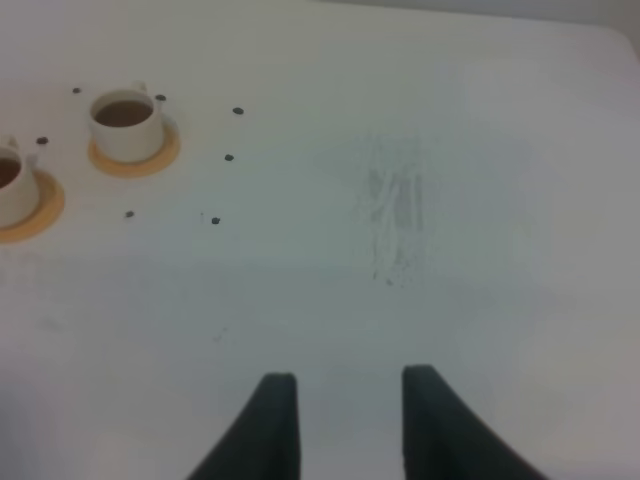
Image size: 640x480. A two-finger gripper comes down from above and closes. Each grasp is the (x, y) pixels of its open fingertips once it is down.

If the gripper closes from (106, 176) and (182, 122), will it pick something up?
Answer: Yes

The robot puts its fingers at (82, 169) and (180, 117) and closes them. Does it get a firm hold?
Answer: Yes

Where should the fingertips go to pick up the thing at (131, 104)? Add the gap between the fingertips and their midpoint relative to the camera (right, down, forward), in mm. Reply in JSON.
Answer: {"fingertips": [[80, 147], [179, 129]], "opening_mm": 75, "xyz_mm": [-145, -82, 470]}

